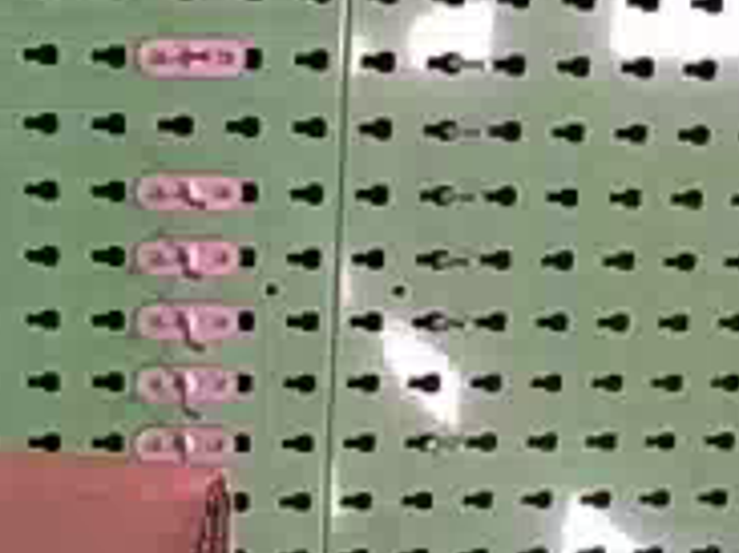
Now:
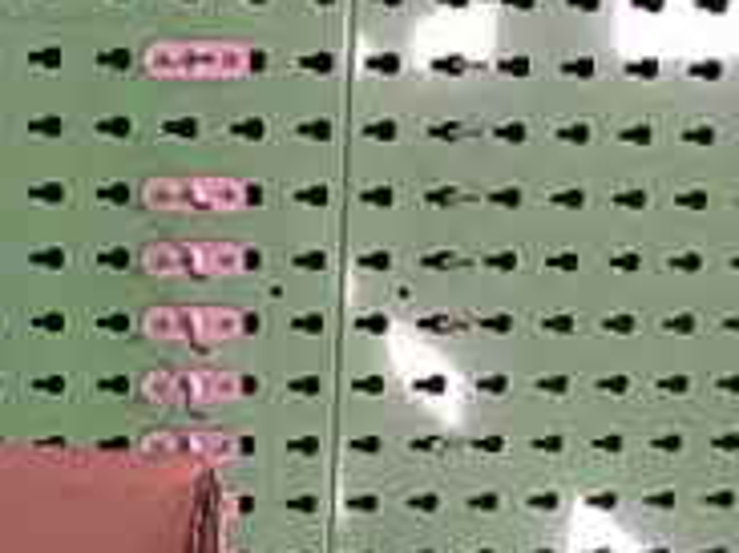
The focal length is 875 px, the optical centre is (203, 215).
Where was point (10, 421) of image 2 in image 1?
[5, 419]
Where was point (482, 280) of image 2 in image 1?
[477, 279]
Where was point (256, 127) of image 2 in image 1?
[252, 124]
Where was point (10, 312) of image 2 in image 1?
[5, 310]
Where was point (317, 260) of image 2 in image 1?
[312, 258]
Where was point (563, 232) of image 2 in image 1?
[558, 230]
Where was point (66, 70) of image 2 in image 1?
[62, 67]
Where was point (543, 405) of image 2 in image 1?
[538, 404]
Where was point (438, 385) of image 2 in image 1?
[433, 384]
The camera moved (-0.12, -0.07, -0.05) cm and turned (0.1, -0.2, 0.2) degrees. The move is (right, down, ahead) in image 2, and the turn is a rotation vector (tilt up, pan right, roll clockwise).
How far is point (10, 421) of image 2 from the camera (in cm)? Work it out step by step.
Match in image 1: (5, 419)
Lens distortion: small
With the camera's turn undone = (5, 419) rotated by (-0.1, 0.2, -0.2) degrees = (9, 421)
Parallax in x = 9 - 10 = -1 px, too small to triangulate
Estimated depth ≈ 69.3 cm
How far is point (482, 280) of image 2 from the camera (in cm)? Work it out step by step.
Match in image 1: (477, 279)
Lens distortion: small
With the camera's turn undone = (477, 279) rotated by (-0.1, 0.2, -0.2) degrees = (481, 280)
Parallax in x = 481 - 482 = -1 px, too small to triangulate
Estimated depth ≈ 68.7 cm
